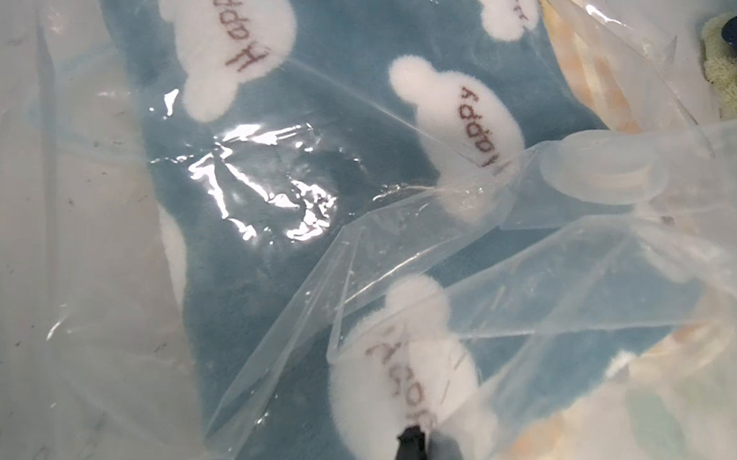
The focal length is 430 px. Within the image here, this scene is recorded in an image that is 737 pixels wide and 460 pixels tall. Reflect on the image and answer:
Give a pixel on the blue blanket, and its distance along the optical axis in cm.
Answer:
(344, 57), 17.2 cm

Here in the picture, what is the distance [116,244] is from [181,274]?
4.0 centimetres

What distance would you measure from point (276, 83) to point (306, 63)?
0.014 meters

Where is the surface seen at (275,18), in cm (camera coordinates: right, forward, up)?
(-3.6, 17.1, 8.0)

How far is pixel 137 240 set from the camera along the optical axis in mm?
208

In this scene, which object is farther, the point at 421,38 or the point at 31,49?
the point at 31,49

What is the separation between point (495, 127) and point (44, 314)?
200 millimetres

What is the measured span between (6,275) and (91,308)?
0.035m

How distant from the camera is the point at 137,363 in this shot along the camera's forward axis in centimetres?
19.6

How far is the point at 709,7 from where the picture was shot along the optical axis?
0.354 m

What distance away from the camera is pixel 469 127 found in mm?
178

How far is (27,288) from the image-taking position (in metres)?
0.199

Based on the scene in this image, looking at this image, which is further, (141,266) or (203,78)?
(141,266)

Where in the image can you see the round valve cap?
(599,173)

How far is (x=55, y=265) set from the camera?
7.96 inches

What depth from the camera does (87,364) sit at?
0.194m

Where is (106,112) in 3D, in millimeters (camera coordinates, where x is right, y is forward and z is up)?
(-123, 221, 54)

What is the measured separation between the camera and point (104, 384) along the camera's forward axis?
193 millimetres
